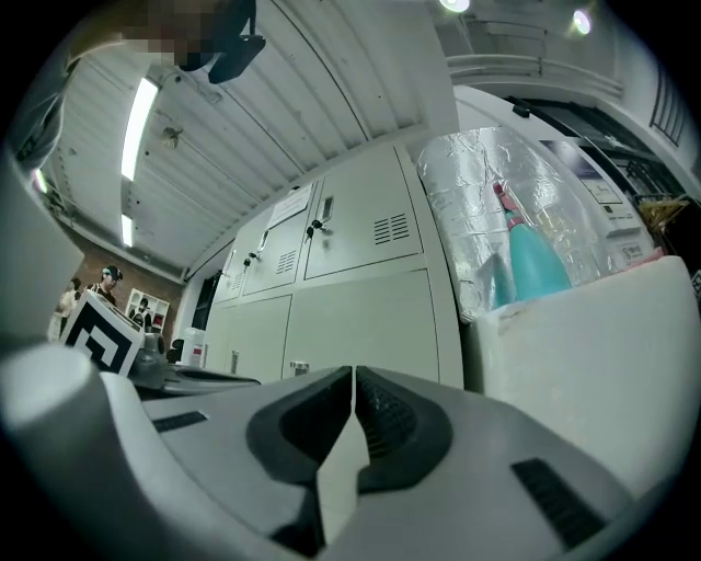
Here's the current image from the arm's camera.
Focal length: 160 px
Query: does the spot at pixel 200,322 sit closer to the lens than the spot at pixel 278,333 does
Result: Nope
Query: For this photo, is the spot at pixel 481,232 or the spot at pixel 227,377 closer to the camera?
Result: The spot at pixel 227,377
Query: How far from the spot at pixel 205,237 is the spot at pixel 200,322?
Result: 1700 millimeters
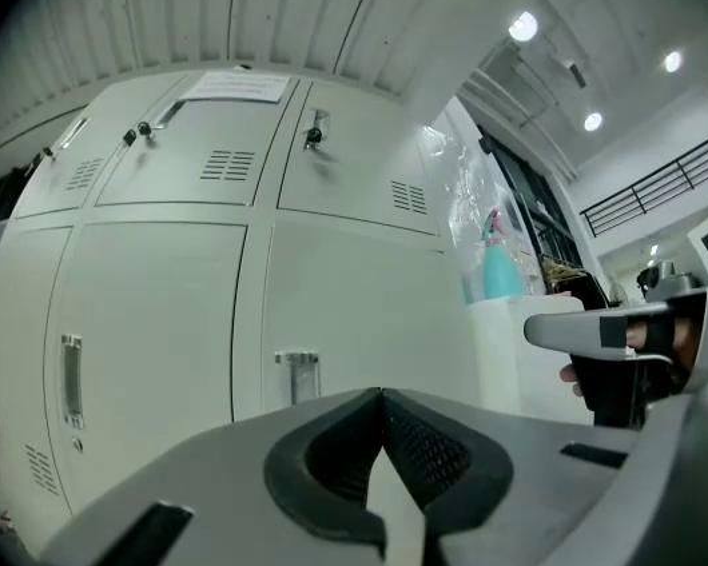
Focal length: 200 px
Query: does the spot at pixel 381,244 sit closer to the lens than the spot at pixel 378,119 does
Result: Yep
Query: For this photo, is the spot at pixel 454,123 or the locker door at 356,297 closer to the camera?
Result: The locker door at 356,297
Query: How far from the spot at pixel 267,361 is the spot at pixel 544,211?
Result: 4204 millimeters
